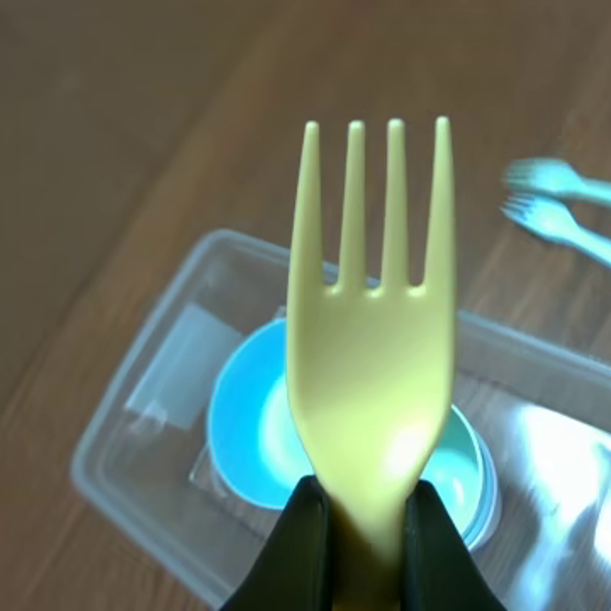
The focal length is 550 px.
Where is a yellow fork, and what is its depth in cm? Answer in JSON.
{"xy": [369, 353], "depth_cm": 8.9}
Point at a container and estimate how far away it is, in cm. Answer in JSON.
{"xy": [603, 442], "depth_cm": 32.3}
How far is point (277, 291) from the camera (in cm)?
41.5
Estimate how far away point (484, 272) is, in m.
0.396
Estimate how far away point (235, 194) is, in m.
0.525
